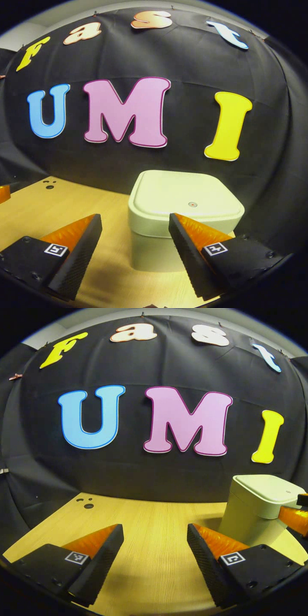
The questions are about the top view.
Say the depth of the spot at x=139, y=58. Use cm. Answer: 41.6
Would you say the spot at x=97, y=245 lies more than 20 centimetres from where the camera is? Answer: Yes.
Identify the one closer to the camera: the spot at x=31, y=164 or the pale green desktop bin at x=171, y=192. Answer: pale green desktop bin at x=171, y=192
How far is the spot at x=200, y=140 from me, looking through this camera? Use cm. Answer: 50.5
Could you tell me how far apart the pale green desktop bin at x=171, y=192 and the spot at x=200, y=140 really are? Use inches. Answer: 13.3
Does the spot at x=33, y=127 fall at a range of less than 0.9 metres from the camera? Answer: Yes.
